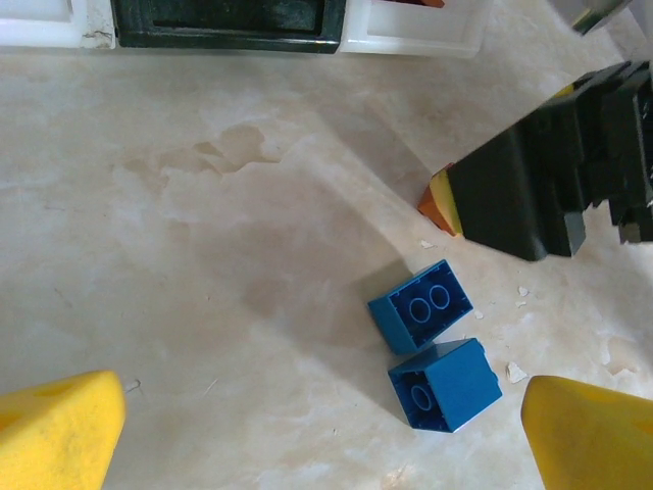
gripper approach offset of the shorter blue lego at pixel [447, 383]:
7.3 centimetres.
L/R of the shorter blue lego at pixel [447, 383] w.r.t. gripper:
Right.
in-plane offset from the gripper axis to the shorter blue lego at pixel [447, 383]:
Right 5.9 centimetres; down 6.8 centimetres.
